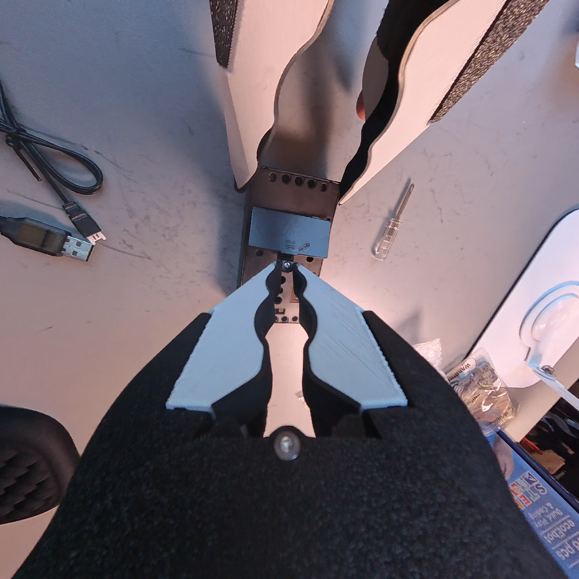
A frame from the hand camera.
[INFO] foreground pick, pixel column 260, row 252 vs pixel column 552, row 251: pixel column 260, row 252
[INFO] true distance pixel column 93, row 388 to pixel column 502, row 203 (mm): 383
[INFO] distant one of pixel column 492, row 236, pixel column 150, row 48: pixel column 492, row 236
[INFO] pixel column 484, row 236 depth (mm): 224
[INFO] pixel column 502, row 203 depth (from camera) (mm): 213
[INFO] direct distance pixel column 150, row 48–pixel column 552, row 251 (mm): 371
